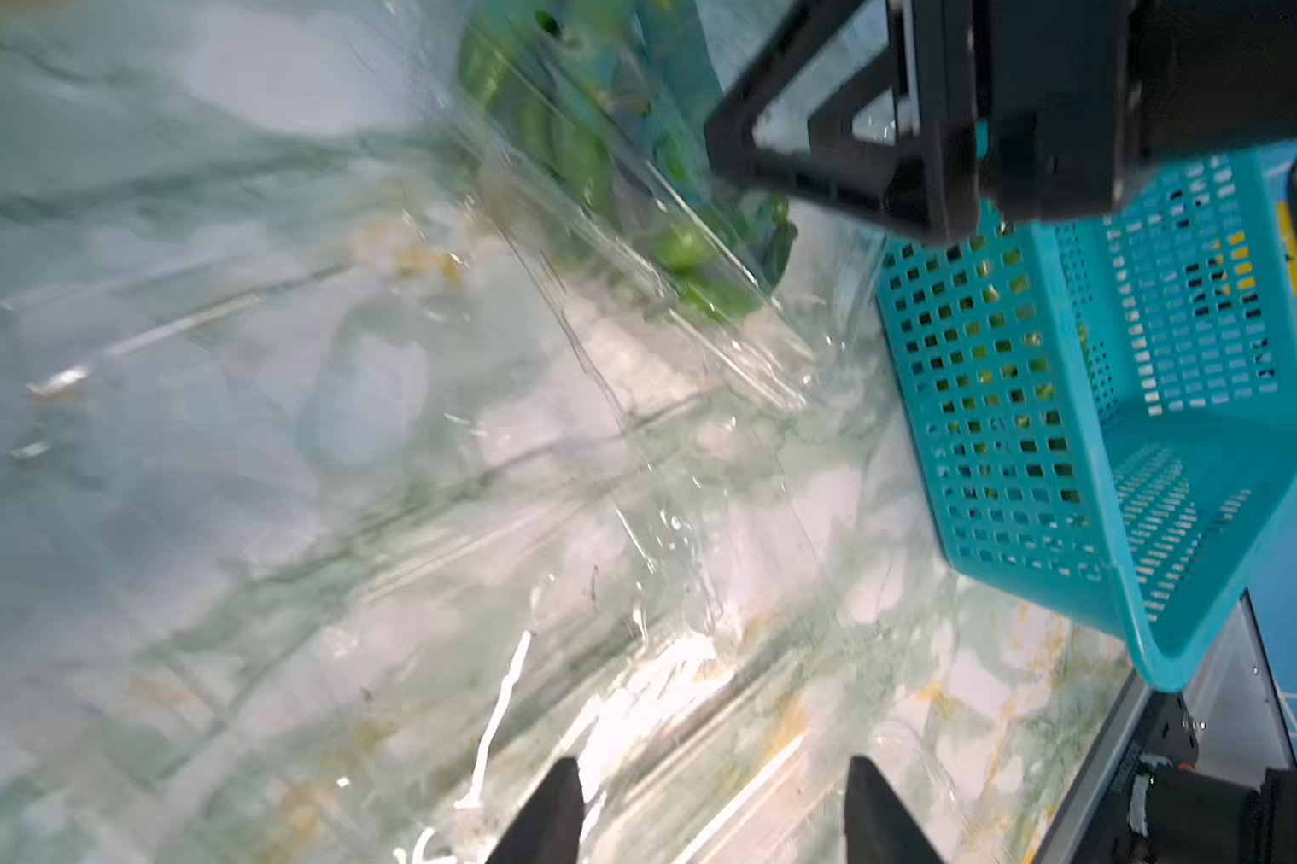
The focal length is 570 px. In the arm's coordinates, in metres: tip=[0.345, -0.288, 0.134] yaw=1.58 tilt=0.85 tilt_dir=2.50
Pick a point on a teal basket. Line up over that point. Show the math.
Teal basket: pixel (1048, 436)
Going straight down, the gripper lands at: (500, 680)
Offset right in the picture ≈ 0.204 m
Offset up in the picture ≈ 0.086 m
Picture right, in the arm's axes = (cos(yaw), sin(yaw)) = (cos(1.58), sin(1.58)) = (-0.009, 1.000)
Picture up, in the arm's axes = (-sin(yaw), cos(yaw)) = (-1.000, -0.009)
Move = offset right × picture right + offset up × picture up = 0.204 × (-0.009, 1.000) + 0.086 × (-1.000, -0.009) = (-0.088, 0.203) m
New position = tip + move = (0.345, -0.288) + (-0.088, 0.203) = (0.257, -0.085) m
Distance to move = √((-0.088)² + 0.203²) = 0.221 m
Lined up to begin with (within 0.02 m)? 0.221 ≥ 0.02, so no
